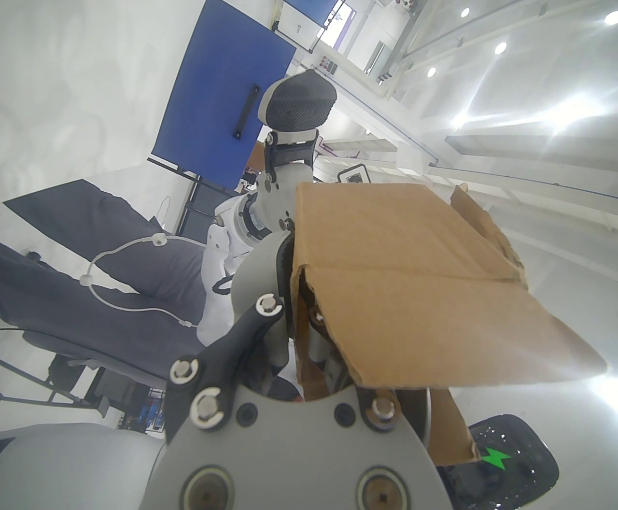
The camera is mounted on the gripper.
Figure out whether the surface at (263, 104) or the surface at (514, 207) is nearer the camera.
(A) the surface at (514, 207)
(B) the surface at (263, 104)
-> B
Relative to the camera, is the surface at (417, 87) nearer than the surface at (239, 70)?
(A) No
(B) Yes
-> A
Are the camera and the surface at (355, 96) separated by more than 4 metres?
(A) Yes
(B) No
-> A
